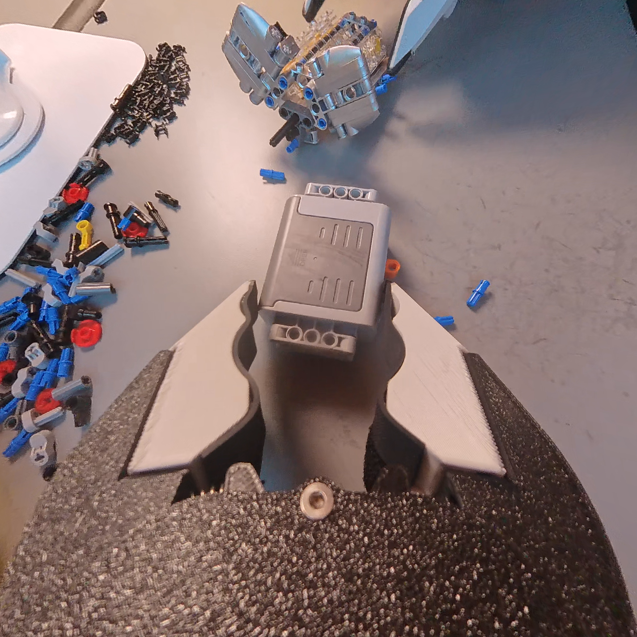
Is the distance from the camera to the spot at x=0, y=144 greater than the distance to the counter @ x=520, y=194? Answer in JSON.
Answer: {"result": true}
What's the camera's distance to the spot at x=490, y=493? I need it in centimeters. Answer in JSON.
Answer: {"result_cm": 5.7}
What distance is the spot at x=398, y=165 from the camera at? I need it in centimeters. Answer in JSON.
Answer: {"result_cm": 18.9}
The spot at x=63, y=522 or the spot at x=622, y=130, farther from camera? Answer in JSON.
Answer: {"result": "spot at x=622, y=130"}
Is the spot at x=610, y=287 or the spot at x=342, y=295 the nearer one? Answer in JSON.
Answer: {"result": "spot at x=342, y=295"}
